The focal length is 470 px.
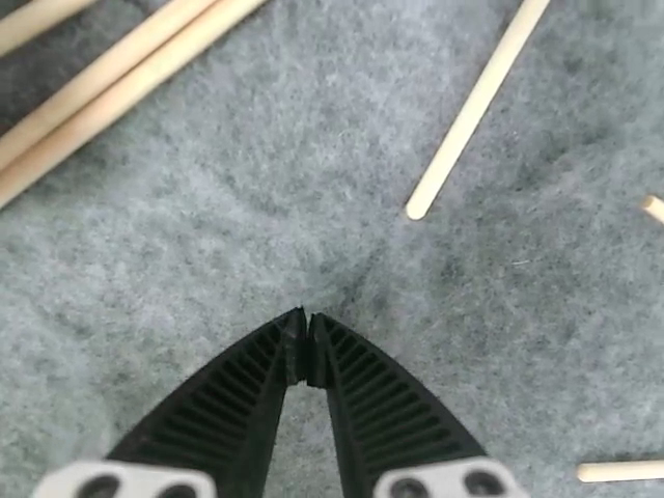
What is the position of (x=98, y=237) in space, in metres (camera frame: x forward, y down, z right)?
(0.119, -0.003, -0.062)

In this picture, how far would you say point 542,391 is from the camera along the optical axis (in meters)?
0.149

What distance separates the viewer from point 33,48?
0.107 metres

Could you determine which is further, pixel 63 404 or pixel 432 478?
pixel 63 404

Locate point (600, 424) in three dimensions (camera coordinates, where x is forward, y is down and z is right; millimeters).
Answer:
(155, 58, 85)

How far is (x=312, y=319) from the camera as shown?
0.419ft

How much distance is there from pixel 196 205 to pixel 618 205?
120 mm

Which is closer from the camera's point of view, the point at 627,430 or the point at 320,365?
the point at 320,365

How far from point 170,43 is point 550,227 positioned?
112mm

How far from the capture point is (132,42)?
0.350ft

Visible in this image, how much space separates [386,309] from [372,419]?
0.047 m

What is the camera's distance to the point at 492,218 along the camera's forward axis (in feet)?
0.437

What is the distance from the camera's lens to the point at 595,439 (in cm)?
15.6

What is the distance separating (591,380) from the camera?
0.151 metres

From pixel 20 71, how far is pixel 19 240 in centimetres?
4.0

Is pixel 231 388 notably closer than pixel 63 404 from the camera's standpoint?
Yes

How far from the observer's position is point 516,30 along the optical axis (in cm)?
12.1
